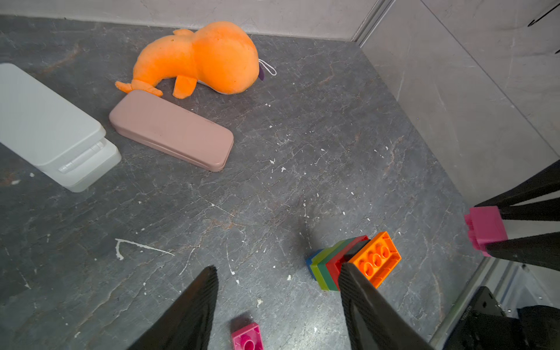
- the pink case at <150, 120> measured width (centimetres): 6.9
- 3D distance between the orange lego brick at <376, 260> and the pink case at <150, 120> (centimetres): 33.2
